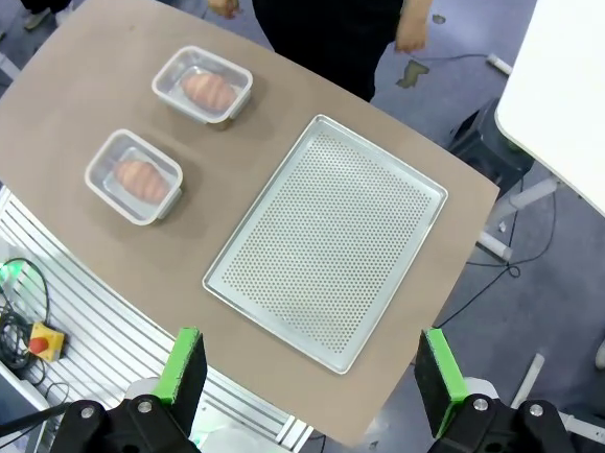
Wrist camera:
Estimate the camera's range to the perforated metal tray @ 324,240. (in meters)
Estimated at 0.692 m.
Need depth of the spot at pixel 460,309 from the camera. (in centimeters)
Roughly 153.5 cm.
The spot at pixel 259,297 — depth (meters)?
I'd estimate 0.669 m.
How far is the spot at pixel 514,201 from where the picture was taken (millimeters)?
Close to 1139 mm.
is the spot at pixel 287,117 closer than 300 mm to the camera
no
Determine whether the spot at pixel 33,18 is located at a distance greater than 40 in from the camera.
yes
